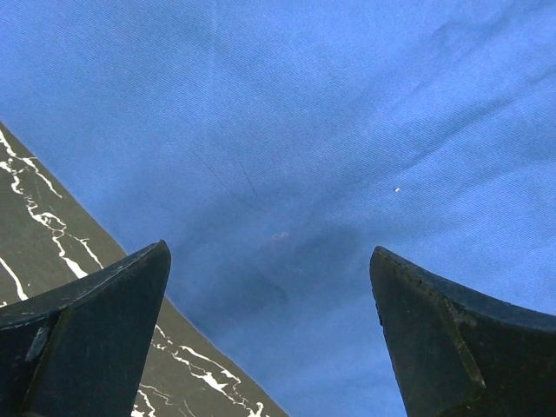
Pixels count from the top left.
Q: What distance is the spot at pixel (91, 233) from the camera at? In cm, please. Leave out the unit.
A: 17.9
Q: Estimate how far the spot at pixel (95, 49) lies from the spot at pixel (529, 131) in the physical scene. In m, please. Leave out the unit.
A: 0.183
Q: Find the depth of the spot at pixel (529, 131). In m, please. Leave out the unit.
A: 0.138
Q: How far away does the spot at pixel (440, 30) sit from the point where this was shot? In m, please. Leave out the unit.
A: 0.128
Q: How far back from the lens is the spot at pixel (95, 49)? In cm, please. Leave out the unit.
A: 14.1
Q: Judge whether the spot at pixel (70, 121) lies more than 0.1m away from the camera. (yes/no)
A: Yes
